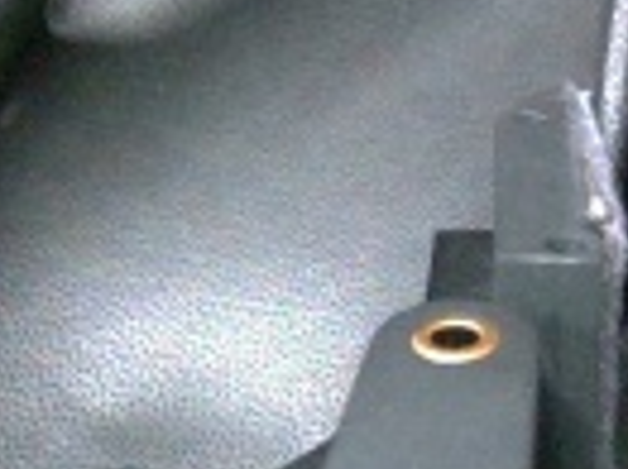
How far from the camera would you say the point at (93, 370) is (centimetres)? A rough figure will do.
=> 12 centimetres or so.
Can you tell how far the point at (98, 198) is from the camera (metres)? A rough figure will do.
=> It's about 0.13 metres away.
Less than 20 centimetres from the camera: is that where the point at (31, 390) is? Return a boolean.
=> True
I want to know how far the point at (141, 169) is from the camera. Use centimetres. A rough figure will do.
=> I'd say 13 centimetres.
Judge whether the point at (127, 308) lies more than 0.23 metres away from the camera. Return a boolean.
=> False
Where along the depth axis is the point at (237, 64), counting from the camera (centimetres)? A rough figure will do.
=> 14 centimetres, roughly.
